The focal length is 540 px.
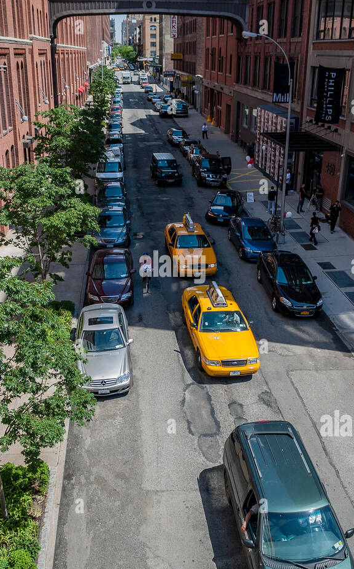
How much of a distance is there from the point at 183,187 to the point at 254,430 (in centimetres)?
2882

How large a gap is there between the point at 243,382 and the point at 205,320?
2186mm

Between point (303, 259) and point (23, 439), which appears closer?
point (23, 439)

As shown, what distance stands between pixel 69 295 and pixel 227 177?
20.9m

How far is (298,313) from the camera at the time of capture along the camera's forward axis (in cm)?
1902

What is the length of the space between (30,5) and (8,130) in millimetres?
13624

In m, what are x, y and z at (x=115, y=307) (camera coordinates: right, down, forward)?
(-1.95, 0.74, 17.07)

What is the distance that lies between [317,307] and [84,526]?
11415 millimetres

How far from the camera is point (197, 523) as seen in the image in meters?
10.7

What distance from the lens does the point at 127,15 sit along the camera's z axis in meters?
49.9

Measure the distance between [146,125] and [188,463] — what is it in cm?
6228

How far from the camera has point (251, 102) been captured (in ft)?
150

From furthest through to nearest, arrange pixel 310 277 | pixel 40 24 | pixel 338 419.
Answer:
pixel 40 24, pixel 310 277, pixel 338 419

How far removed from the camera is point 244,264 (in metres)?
24.3

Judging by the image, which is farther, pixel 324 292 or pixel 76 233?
pixel 76 233

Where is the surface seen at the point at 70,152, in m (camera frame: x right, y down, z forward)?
(-5.16, -6.37, 26.35)

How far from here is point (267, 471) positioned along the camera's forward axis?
1008 cm

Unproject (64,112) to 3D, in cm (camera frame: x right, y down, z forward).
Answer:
(-548, -841, 2664)

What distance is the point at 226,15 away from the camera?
158 ft

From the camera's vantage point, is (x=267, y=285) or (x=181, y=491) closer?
(x=181, y=491)

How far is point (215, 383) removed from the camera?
50.7 ft

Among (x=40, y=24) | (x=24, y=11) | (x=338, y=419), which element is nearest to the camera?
(x=338, y=419)

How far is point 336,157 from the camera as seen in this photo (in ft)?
95.2
